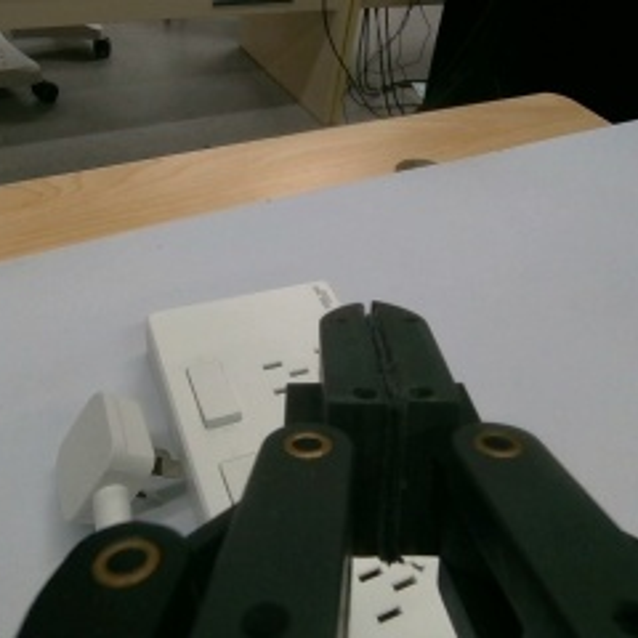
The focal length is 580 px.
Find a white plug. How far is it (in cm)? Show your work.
Location: (107, 455)
Edges: (90, 523), (123, 399)
Size in the image = √((123 − 90)² + (523 − 399)²) = 128 px
Physical size ≈ 4.1 cm
Depth = focal length × physical size ÷ size in the image = 580 × 4.1 ÷ 128 = 18.6 cm
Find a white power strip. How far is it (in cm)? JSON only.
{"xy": [232, 346], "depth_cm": 23.7}
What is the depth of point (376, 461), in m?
0.079
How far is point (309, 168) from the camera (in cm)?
41.9
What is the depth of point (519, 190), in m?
0.401
